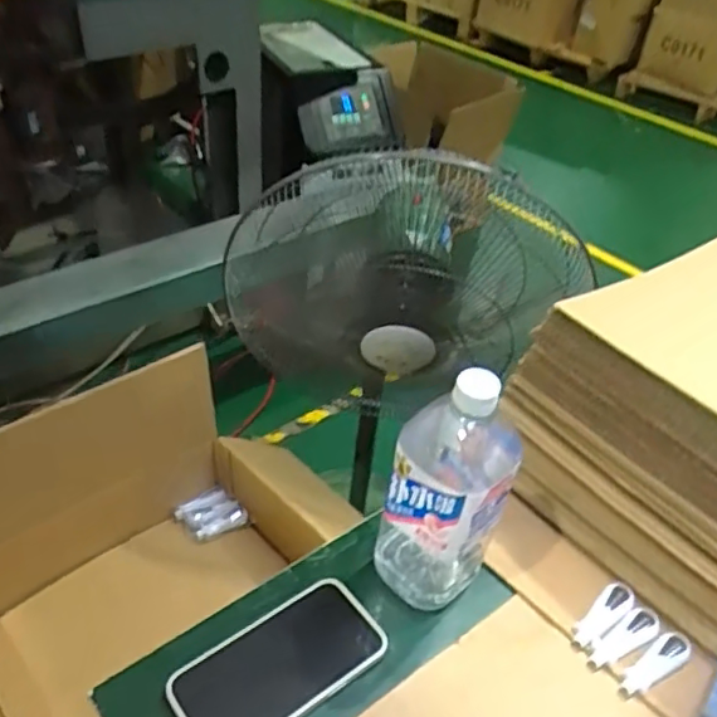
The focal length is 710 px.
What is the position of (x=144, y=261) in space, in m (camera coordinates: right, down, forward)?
(-0.482, -0.217, 1.583)

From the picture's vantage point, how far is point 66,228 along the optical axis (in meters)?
2.441

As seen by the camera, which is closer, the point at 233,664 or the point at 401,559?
the point at 233,664

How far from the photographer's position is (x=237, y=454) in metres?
1.029

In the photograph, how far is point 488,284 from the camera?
40.44 inches

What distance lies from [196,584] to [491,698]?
0.516 m

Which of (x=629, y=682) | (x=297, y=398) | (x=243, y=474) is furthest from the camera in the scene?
(x=297, y=398)

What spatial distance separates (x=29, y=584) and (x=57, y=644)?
0.095m

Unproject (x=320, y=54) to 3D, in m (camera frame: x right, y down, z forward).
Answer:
(-0.121, -0.938, 2.245)

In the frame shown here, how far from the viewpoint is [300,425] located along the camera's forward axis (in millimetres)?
1998

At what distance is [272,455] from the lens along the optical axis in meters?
1.066

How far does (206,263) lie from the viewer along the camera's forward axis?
1600mm

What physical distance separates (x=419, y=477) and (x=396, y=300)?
1.758 ft

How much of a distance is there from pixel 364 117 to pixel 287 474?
1.311m

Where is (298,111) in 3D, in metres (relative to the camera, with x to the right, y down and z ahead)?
(-0.174, -0.708, 2.073)

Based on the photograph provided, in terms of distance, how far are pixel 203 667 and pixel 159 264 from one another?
1188 mm

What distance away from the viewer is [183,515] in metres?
1.013

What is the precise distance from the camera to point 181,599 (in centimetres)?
93.2

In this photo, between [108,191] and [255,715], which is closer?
[255,715]

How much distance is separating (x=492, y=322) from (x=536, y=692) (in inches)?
24.05

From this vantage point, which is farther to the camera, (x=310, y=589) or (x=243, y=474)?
(x=243, y=474)

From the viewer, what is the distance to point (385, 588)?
0.631 metres

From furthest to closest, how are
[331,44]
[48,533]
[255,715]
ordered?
1. [331,44]
2. [48,533]
3. [255,715]
